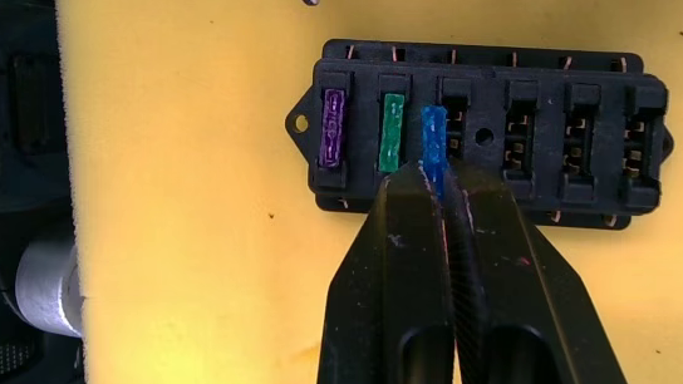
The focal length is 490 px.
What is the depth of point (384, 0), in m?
0.143
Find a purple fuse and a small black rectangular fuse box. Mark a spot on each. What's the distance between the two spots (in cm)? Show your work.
Purple fuse: pixel (333, 97), depth ≈ 12.2 cm
Small black rectangular fuse box: pixel (568, 122), depth ≈ 12.1 cm
Difference in the image plane ≈ 5.9 cm
Depth difference = 12.2 − 12.1 = 0.1 cm
Total distance = √(difference in the image plane² + depth difference²) = √(5.9² + 0.1²) = 5.9 cm
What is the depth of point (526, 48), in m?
0.132
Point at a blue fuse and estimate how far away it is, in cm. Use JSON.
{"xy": [433, 116], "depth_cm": 10.2}
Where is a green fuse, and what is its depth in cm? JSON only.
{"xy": [394, 101], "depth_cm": 12.1}
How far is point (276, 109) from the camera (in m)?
0.143
